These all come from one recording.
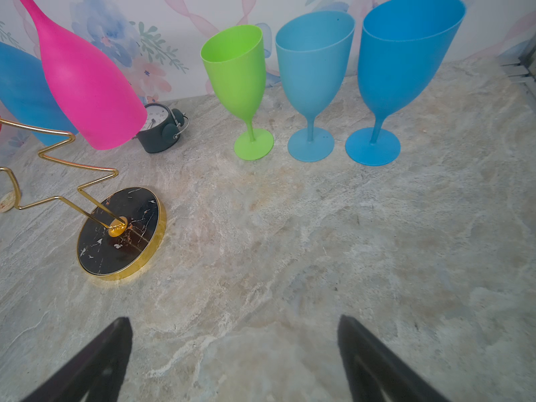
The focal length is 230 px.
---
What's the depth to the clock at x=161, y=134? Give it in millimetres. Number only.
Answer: 419
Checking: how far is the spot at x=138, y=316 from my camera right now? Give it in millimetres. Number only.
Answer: 286
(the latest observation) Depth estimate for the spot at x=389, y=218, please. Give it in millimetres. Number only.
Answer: 318
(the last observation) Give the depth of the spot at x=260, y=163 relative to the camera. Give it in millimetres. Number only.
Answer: 395
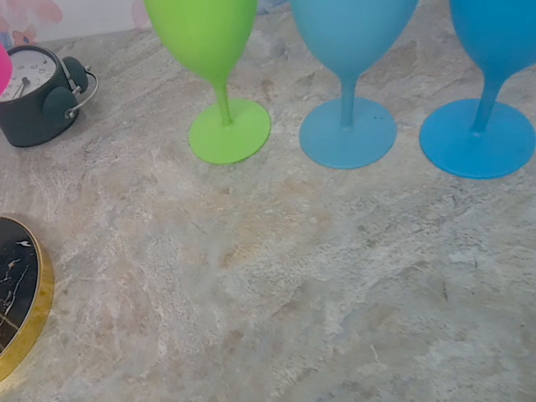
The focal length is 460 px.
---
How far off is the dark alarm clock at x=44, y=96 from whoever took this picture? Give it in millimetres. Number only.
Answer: 418
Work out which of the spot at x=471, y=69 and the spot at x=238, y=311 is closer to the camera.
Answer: spot at x=238, y=311
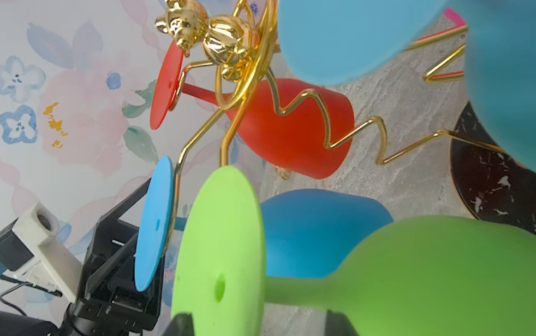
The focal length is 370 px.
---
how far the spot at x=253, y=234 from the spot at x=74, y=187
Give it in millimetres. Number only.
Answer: 644
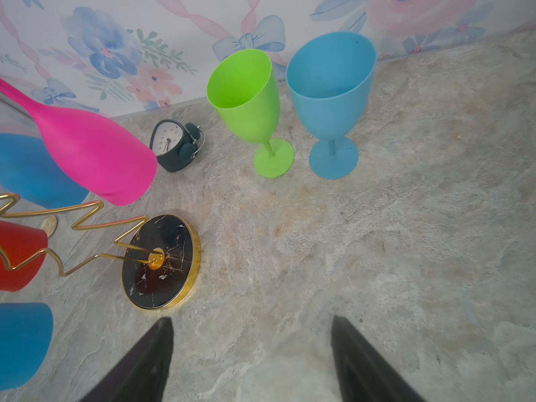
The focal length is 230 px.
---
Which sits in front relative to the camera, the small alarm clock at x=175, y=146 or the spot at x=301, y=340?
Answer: spot at x=301, y=340
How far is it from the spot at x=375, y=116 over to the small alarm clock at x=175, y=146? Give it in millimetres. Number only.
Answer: 350
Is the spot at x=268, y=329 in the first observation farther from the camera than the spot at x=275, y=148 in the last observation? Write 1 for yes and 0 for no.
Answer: 0
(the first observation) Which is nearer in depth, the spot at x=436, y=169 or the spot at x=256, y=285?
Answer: spot at x=256, y=285
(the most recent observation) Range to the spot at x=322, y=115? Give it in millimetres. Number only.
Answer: 235
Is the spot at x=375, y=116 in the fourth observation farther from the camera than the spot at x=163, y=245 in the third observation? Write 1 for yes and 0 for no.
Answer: 1
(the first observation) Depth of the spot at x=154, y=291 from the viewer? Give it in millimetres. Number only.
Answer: 302
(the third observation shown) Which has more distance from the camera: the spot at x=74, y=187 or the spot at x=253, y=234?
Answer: spot at x=74, y=187
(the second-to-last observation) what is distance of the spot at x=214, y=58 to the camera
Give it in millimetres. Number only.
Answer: 187
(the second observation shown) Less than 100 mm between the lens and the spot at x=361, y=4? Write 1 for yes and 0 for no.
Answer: 0
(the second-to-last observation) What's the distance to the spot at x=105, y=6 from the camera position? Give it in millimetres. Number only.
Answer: 643
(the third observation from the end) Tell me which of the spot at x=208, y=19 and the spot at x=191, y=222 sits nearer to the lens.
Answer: spot at x=208, y=19
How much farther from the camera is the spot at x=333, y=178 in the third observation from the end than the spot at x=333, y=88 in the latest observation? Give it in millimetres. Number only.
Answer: 106
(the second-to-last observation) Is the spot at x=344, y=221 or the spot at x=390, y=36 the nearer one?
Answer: spot at x=390, y=36
